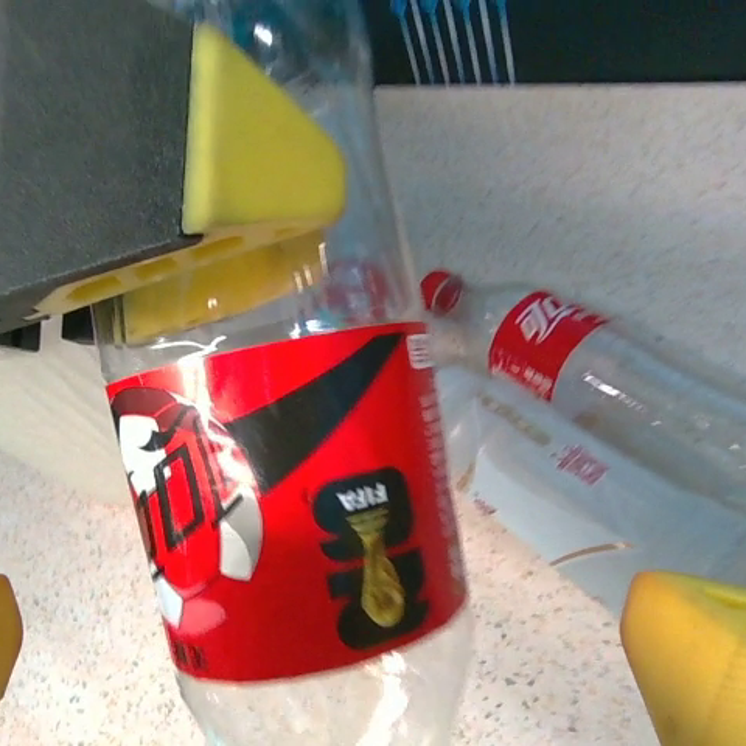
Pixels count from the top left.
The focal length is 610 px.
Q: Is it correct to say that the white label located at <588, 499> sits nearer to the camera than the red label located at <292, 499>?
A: no
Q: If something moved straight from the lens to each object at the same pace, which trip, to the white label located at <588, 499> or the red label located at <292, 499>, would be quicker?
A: the red label
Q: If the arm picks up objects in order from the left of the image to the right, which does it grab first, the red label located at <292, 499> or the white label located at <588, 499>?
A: the red label
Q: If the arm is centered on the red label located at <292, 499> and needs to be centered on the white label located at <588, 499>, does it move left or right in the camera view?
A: right
